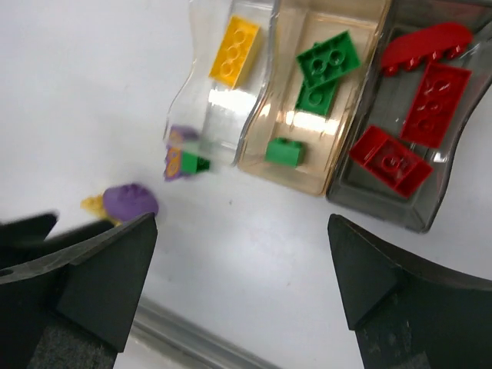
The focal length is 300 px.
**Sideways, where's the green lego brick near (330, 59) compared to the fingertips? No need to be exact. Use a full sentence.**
For the fingers to line up with the green lego brick near (330, 59), the hand should shift 3 inches to the right.

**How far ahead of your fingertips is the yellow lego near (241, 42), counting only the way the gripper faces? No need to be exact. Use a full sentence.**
The gripper's remaining advance to be level with the yellow lego near (241, 42) is 8 inches.

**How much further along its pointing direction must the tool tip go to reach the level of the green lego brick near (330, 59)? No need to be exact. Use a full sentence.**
The forward offset of the green lego brick near (330, 59) from the gripper's fingertips along the gripper's pointing direction is 6 inches.

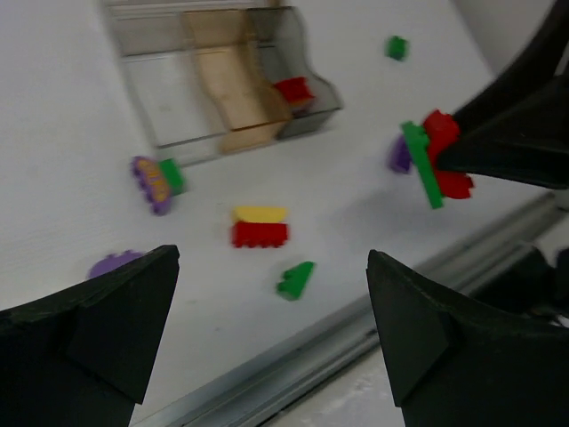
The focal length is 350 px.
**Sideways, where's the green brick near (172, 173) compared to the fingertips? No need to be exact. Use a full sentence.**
For the fingers to line up with the green brick near (172, 173), the hand should shift 5 inches to the left.

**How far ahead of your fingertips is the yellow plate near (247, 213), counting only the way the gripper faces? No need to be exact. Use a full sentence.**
The gripper's remaining advance to be level with the yellow plate near (247, 213) is 7 inches.

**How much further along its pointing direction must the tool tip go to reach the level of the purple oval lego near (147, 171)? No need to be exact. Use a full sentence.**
The forward offset of the purple oval lego near (147, 171) from the gripper's fingertips along the gripper's pointing direction is 7 inches.

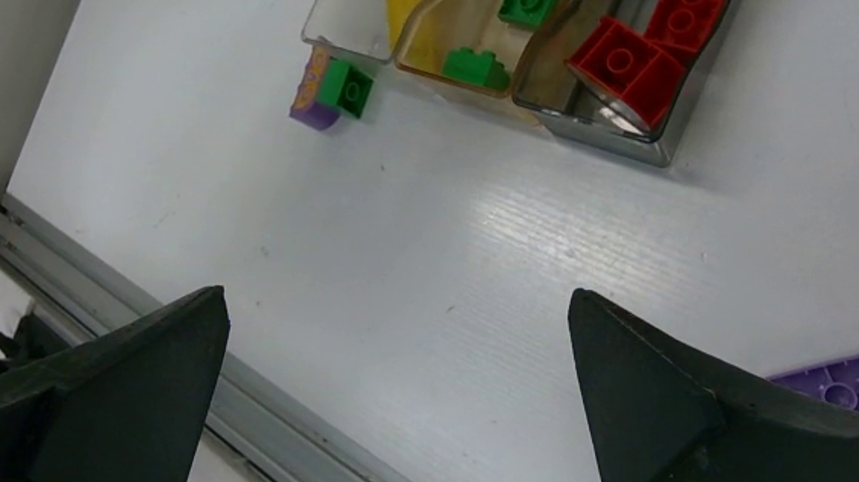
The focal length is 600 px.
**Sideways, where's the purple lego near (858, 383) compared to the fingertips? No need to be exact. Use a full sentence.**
For the fingers to line up with the purple lego near (858, 383), the hand should shift 8 inches to the right.

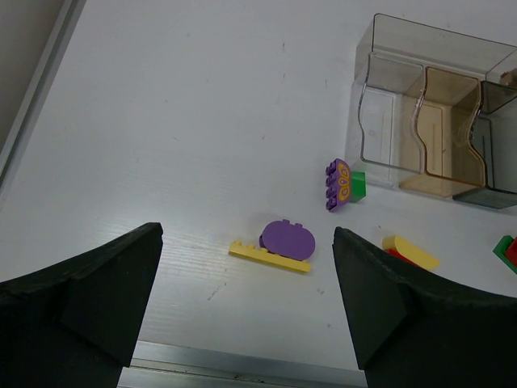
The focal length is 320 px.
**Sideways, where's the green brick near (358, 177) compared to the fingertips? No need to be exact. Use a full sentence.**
For the fingers to line up with the green brick near (358, 177), the hand should shift 5 inches to the right.

